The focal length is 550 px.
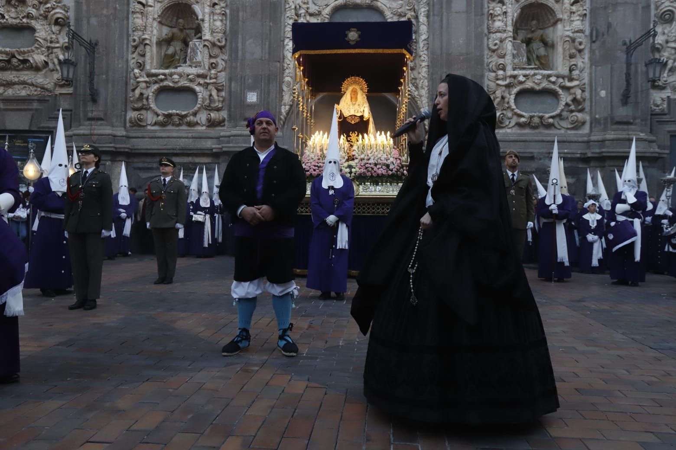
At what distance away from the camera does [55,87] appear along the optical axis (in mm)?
16594

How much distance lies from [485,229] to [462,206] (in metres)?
0.18

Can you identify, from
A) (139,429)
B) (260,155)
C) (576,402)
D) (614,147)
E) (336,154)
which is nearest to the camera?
(139,429)

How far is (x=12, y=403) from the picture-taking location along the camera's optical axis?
3.37 m

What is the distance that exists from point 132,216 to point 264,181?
1171 centimetres

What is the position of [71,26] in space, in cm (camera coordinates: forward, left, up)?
(1645, 791, 591)

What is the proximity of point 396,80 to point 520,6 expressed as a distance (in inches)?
217

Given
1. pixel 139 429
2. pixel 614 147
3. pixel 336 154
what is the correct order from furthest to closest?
pixel 614 147, pixel 336 154, pixel 139 429

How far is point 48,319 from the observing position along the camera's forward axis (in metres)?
6.11

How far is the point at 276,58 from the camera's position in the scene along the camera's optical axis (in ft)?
52.3

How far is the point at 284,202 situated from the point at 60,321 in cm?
324

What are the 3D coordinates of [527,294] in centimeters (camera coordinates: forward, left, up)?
(295, -101, -37)

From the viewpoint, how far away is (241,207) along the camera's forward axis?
4.47m

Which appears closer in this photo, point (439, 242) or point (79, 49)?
point (439, 242)

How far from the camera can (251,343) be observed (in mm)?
5035

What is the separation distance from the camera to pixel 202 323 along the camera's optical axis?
5.95 metres

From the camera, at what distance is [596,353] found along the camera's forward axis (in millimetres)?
4852

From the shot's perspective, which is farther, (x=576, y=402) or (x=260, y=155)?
(x=260, y=155)

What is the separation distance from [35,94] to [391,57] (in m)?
11.2

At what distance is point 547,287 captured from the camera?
9.69 m

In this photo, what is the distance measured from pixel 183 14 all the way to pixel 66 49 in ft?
11.7

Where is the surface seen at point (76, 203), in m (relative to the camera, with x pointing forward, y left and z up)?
(7.01, 3.31, 0.28)

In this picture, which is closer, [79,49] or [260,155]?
[260,155]
